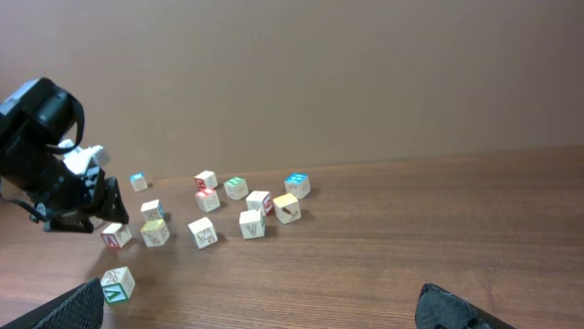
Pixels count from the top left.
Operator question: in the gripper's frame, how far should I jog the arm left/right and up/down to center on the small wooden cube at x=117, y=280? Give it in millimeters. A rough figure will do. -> 172 mm to the left and 199 mm down
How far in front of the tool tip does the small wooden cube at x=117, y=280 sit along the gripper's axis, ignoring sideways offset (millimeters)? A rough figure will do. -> Approximately 229 mm
